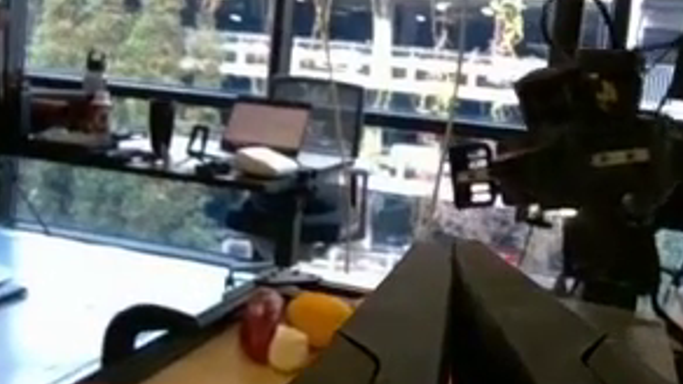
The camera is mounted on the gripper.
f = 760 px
Now find how far the surface at (45, 92) is from the surface at (309, 24). I need it in centimeters. A rough figure will do. 127
What is the distance between the camera and the surface at (340, 242)? I need it in centimeters. A rough figure will do. 290
How far would I have to move to get from the surface at (408, 80) to the surface at (408, 38) in a straight line? I need it in centimeters. A rough figure will do. 18
Compared with the surface at (45, 92), is the surface at (230, 317) farther from the camera? no
Give me the depth of the surface at (309, 24). I need it in centimeters. A rough figure will do. 338
Who's closer to the camera, the surface at (635, 268) or the surface at (408, 80)? surface at (635, 268)
Depth of the surface at (408, 38) from the viewer? I need it in centimeters. A rough figure will do. 327
Distance from the surface at (635, 268) to the surface at (230, 317)? I need it in centimeters. A rough figure will do. 40
